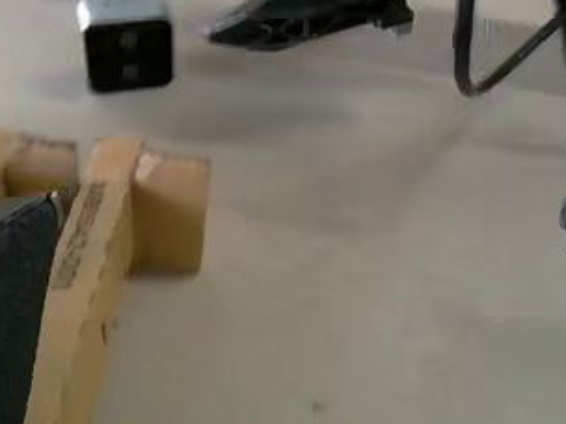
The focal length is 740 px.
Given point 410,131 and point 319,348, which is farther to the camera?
point 410,131

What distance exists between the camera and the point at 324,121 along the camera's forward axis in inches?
12.69

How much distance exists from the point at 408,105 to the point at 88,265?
0.586 ft

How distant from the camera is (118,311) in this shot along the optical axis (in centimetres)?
24.5

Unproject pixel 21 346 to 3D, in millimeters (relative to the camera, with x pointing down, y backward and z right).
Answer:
(16, -86, -31)

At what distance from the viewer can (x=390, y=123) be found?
32.6cm

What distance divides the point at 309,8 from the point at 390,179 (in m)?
0.076

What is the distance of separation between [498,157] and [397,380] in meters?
0.124

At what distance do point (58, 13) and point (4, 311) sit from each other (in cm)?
30.4

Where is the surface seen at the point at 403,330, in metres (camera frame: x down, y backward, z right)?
(0.039, -0.250, 0.040)

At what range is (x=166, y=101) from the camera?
1.047 ft

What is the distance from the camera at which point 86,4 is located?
0.307 metres

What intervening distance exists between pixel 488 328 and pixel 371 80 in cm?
14.0

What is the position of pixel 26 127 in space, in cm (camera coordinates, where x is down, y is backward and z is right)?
(-3.4, -29.3, -10.4)

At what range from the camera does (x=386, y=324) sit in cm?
25.1

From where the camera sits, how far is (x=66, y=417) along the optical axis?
19.0 centimetres

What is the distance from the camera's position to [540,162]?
1.037 feet

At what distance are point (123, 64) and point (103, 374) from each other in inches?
5.62

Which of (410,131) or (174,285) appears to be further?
(410,131)

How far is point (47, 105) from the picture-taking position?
0.306 metres
